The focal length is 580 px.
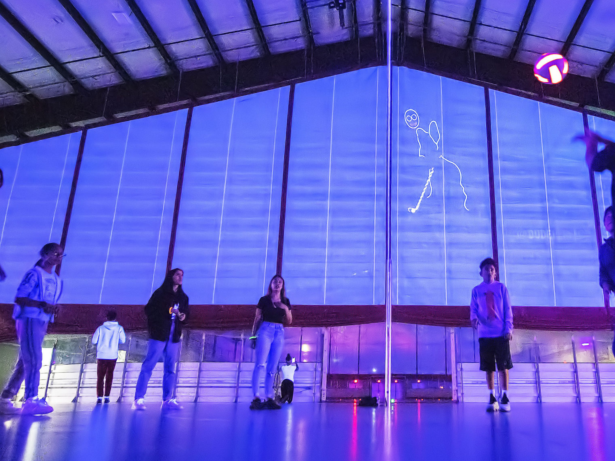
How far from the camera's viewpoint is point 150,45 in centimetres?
892

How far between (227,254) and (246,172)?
54.9 inches

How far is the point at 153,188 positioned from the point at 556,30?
6.82 m

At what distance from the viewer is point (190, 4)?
8165 mm

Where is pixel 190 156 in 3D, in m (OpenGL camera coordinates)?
(-1.93, 1.27, -9.94)

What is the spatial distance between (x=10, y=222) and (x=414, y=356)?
6653 millimetres

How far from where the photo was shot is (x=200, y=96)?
390 inches

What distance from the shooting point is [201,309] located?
9.09 meters

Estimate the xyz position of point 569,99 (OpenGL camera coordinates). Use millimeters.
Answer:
(4271, 2136, -8856)

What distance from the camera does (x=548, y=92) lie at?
29.6 ft

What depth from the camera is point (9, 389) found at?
3148 mm

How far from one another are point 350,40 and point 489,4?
2803 millimetres

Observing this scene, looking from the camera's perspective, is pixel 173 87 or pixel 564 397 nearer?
pixel 564 397

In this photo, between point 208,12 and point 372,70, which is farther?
point 372,70

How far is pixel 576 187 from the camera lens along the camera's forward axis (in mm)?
9007

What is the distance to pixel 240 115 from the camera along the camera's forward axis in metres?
10.0

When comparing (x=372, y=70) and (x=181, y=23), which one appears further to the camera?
(x=372, y=70)

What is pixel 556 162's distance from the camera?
9110 mm

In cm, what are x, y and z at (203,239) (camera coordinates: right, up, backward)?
(-162, -13, -953)

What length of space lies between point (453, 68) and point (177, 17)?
14.8ft

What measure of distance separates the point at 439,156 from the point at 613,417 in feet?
23.3
